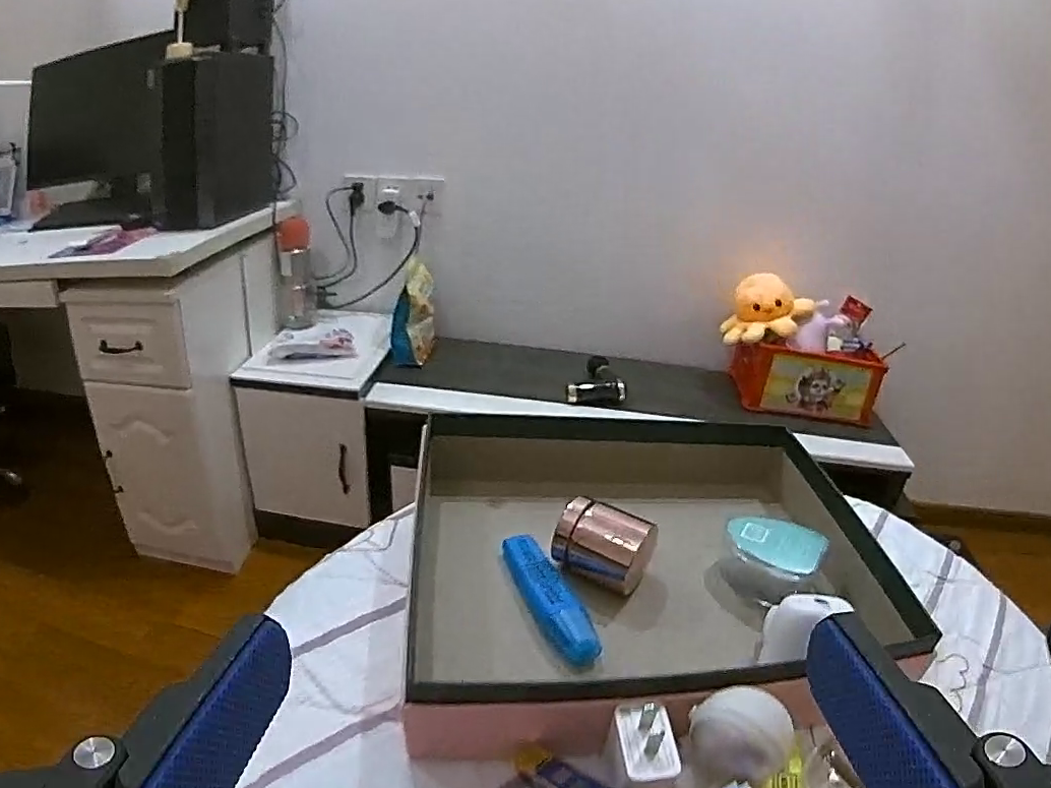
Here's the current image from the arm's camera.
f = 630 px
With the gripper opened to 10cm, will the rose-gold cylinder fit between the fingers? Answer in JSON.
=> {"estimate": true}
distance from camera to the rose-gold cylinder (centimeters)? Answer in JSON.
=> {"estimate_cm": 35.5}
